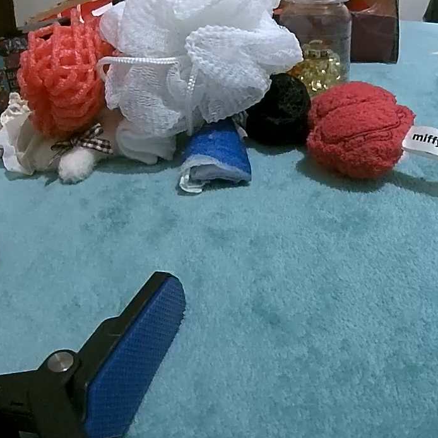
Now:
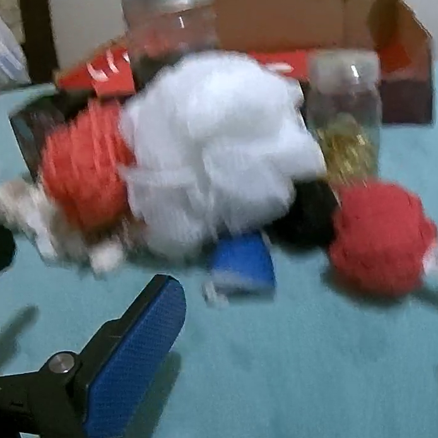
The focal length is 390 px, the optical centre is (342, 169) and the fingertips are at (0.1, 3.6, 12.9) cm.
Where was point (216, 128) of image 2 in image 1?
[201, 12]
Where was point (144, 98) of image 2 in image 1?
out of view
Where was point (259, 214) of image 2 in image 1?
[235, 102]
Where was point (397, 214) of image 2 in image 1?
[374, 102]
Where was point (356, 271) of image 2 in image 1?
[335, 152]
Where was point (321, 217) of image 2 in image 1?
[295, 111]
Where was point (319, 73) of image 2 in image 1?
out of view
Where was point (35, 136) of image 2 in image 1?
[7, 63]
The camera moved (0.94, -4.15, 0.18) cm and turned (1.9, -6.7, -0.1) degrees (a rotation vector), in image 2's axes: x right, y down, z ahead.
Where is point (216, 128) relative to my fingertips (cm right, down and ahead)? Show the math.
Same point in image 1: (201, 12)
Lens distortion: too large to triangulate
Depth ≈ 15.3 cm
Right of the camera ≈ -5.1 cm
Down from the camera ≈ -1.7 cm
Offset = (right, down, depth) - fingertips = (-5.1, -1.7, 15.3) - (0.1, 3.6, 12.9) = (-5.2, -5.3, 2.4) cm
If I closed now, would that point be between the fingertips? no
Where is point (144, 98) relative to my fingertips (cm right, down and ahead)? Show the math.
Same point in image 1: out of view, so can't triangulate
Depth ≈ 15.8 cm
Right of the camera ≈ -8.9 cm
Down from the camera ≈ -3.2 cm
Offset = (right, down, depth) - fingertips = (-8.9, -3.2, 15.8) - (0.1, 3.6, 12.9) = (-9.0, -6.8, 2.9) cm
If I closed now, would that point be between the fingertips? no
